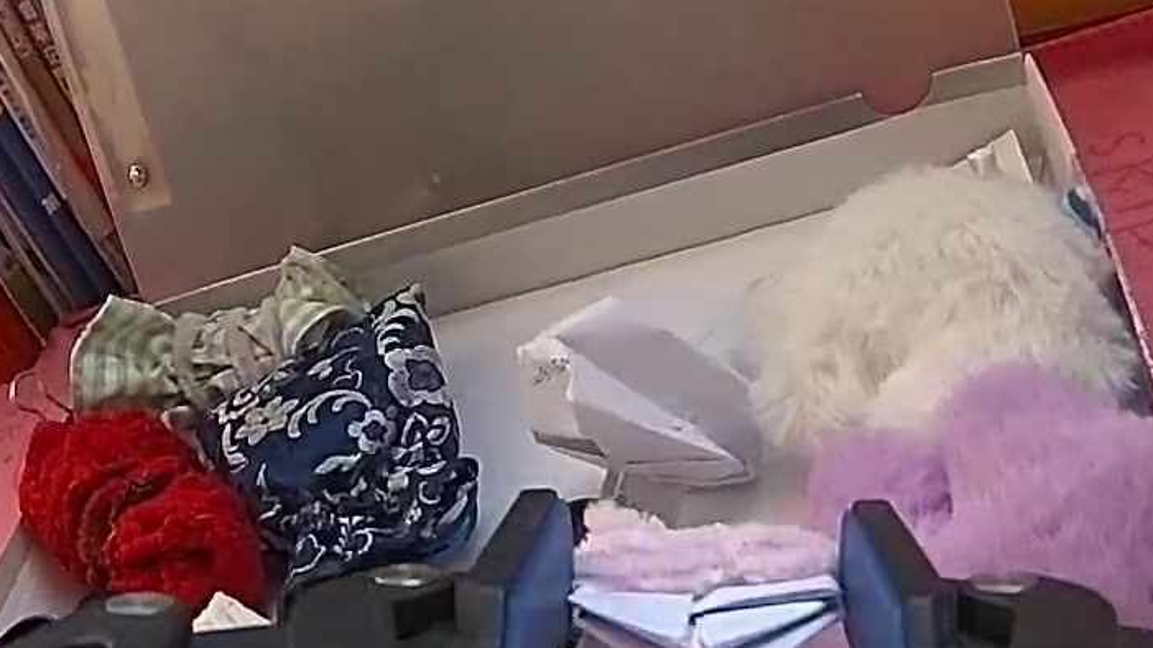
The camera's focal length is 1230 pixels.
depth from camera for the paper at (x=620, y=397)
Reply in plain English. The paper at (x=620, y=397) is at a depth of 25.5 centimeters.
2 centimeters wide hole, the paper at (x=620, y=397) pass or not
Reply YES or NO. NO
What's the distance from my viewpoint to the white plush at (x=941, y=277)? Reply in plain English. Relative to the camera, the white plush at (x=941, y=277) sits at a depth of 24.5 centimeters.
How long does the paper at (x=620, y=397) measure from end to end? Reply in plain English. Lengthwise, the paper at (x=620, y=397) comes in at around 5.6 centimeters.
